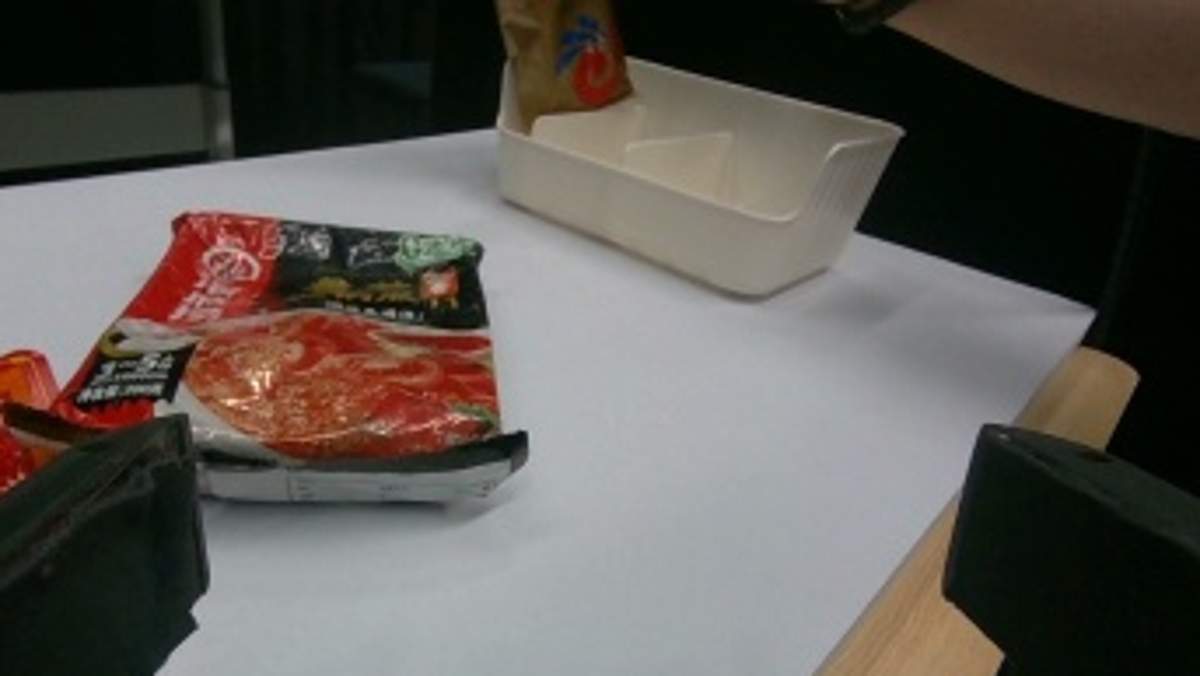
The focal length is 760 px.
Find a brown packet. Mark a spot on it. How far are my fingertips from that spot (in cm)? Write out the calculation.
Where the fingertips would meet: at (569, 471), depth: about 11.4 cm
Brown packet: at (565, 43), depth: about 50.6 cm
Forward = object depth - fingertip depth = 50.6 - 11.4 = 39.2 cm
Right of the fingertips: about 3.1 cm
Down from the fingertips: about -26.0 cm
Straight-line distance = sqrt(forward^2 + right^2 + down^2) = sqrt(39.2^2 + 3.1^2 + (-26.0)^2) = 47.1 cm
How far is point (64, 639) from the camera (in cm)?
6.3
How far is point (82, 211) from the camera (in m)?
0.439
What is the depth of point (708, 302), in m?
0.436
